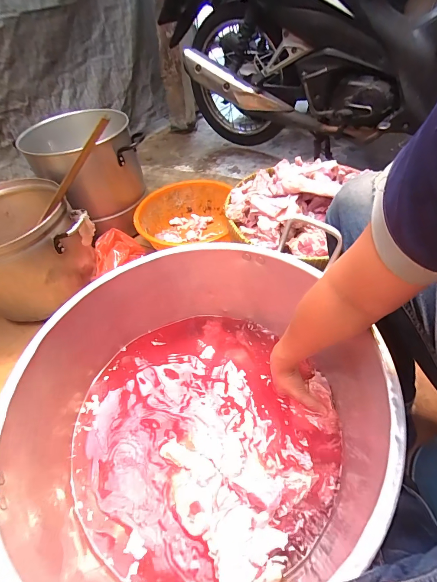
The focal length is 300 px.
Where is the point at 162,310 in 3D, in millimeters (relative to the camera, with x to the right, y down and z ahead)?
(-123, 42, 664)

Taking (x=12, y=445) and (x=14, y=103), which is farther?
(x=14, y=103)

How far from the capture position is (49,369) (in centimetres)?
49.8

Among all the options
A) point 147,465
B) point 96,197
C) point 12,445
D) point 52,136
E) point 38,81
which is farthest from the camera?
point 38,81

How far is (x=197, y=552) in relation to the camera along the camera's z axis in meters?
0.429

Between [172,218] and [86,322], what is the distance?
2.272ft

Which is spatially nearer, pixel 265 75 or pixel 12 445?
pixel 12 445

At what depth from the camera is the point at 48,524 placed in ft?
1.253

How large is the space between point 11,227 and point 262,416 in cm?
98.1

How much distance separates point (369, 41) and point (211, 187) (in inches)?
27.70

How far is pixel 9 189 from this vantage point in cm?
90.3

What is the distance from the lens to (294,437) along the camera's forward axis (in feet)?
1.724

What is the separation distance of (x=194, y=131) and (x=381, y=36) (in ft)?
3.818

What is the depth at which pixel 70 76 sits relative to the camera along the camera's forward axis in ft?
4.637

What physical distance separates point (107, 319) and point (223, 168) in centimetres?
119.8

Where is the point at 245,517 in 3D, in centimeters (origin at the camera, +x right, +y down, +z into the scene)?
(4.0, 33.3, 44.3)

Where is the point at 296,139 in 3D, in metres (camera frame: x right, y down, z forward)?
(0.412, -0.797, 1.589)

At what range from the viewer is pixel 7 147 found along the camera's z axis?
4.024 feet

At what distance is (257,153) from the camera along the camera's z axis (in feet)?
5.279

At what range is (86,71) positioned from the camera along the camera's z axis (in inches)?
56.98

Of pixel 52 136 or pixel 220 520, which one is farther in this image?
pixel 52 136

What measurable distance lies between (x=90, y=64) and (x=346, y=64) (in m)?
1.161

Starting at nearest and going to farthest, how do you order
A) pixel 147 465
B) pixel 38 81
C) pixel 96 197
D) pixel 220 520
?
pixel 220 520, pixel 147 465, pixel 96 197, pixel 38 81
